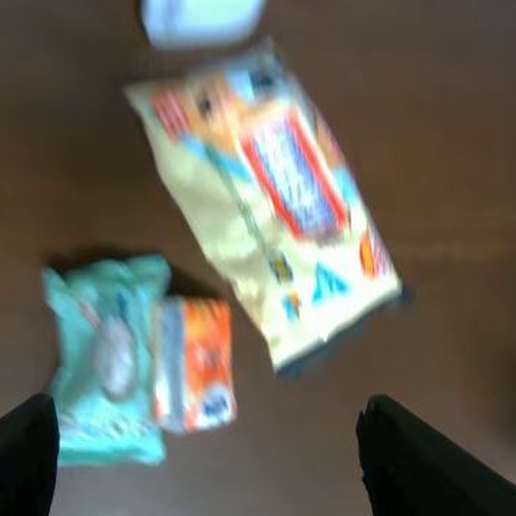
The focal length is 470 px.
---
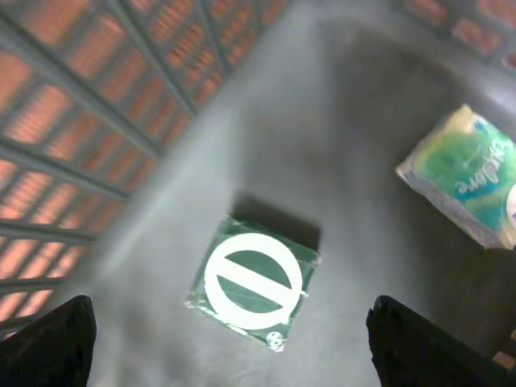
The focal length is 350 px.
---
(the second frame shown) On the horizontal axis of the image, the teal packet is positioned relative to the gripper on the right.
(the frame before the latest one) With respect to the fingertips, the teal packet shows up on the left side of the frame.
